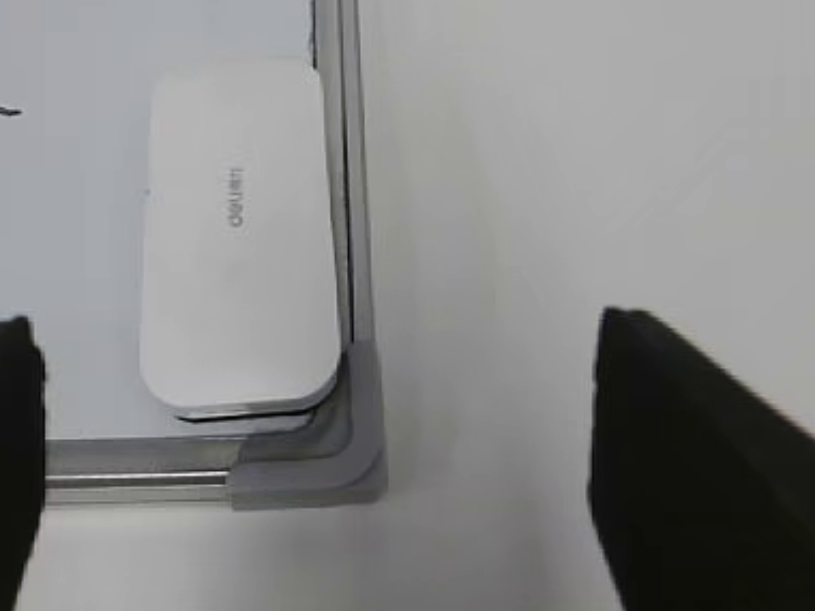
gripper lateral delta to the eraser @ (234,239)	left by 2.2 cm
the eraser @ (234,239) z distance from camera	34.2 cm
